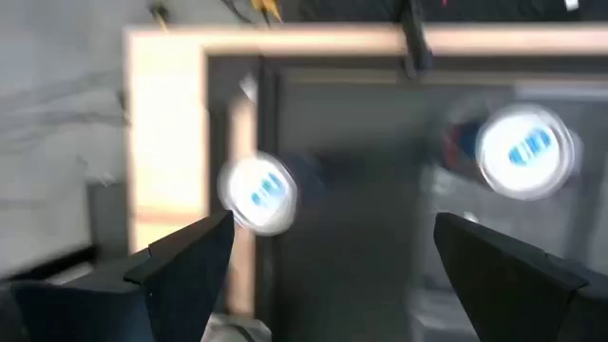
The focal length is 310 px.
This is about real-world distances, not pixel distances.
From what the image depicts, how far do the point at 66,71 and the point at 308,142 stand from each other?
1501mm

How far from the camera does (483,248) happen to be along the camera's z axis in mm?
81

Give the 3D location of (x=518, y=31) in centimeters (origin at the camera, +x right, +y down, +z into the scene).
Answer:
(20.2, -13.6, 29.1)

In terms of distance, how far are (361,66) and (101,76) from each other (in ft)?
4.57

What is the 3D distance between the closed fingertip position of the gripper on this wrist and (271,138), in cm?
24.4

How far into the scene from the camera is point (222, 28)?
0.33 m

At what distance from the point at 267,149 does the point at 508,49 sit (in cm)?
26.1

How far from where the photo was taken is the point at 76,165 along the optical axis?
1.38 meters

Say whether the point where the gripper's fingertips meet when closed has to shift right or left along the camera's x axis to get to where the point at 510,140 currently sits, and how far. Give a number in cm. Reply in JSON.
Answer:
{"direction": "right", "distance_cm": 15.7}

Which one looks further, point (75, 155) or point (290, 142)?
point (75, 155)

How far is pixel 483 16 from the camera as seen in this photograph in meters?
0.30

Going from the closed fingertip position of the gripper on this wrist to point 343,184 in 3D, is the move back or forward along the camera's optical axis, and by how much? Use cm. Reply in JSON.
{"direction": "forward", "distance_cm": 23.3}

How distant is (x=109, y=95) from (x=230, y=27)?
1260 mm

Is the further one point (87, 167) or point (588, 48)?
point (87, 167)

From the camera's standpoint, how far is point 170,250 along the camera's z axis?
0.07 m

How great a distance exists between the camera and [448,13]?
30.2 centimetres

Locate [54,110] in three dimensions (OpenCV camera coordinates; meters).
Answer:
(-1.131, -0.286, 1.366)

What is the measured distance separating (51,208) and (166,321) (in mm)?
1792

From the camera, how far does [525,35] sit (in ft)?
0.95

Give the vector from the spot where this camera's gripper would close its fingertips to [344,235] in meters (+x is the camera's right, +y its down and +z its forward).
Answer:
(0.033, 0.050, 0.240)

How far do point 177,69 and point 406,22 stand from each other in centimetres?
24.8

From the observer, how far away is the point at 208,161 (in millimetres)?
346

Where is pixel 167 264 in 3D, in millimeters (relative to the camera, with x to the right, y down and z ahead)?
(-30, 19, 66)

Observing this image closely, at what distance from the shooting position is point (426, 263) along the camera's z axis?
1.109ft

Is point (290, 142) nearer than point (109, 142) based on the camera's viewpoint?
Yes
